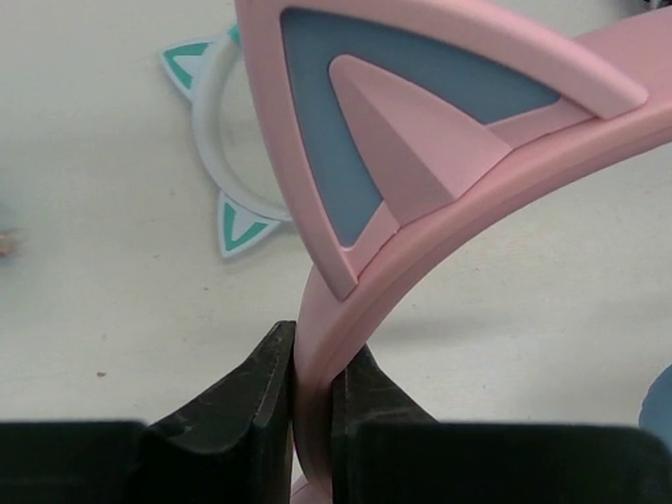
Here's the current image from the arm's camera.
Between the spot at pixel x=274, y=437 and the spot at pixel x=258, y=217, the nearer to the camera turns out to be the spot at pixel x=274, y=437.
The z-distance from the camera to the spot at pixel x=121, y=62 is 17.0 in.
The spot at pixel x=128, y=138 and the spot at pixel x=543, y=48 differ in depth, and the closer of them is the spot at pixel x=543, y=48.
